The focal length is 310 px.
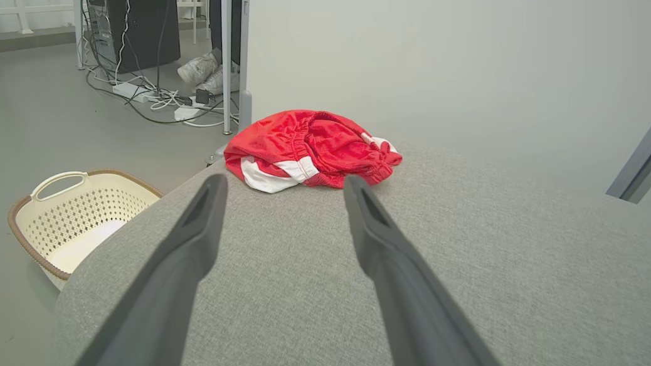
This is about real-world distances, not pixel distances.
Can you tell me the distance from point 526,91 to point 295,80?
0.592m

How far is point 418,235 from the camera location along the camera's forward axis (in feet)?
1.030

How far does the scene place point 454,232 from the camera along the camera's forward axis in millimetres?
324

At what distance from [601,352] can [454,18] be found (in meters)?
0.664

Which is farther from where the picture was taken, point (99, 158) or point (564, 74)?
point (99, 158)

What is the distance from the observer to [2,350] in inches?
21.56

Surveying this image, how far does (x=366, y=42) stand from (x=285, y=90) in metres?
0.305

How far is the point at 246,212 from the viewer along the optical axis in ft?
1.049

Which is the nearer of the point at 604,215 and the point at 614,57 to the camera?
the point at 604,215

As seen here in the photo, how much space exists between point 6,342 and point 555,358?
0.913 metres

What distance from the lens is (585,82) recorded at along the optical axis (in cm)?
64.0

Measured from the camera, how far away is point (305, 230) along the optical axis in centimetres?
30.4

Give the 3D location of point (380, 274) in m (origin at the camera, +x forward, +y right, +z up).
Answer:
(0.079, 0.013, -0.023)

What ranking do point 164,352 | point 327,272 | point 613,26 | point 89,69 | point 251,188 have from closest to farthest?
1. point 164,352
2. point 327,272
3. point 251,188
4. point 613,26
5. point 89,69

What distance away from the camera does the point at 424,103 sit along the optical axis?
79.4 centimetres

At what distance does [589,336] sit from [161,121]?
1.647 meters

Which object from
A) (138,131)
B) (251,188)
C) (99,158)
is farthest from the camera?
(138,131)

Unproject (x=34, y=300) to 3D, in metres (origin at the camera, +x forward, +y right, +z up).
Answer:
(0.645, -0.675, -0.278)

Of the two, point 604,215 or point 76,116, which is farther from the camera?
point 76,116

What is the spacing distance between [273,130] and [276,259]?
0.623 ft

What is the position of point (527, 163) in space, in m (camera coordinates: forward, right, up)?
(0.754, 0.473, 0.048)

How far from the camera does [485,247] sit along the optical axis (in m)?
0.311

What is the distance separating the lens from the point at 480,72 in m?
0.710
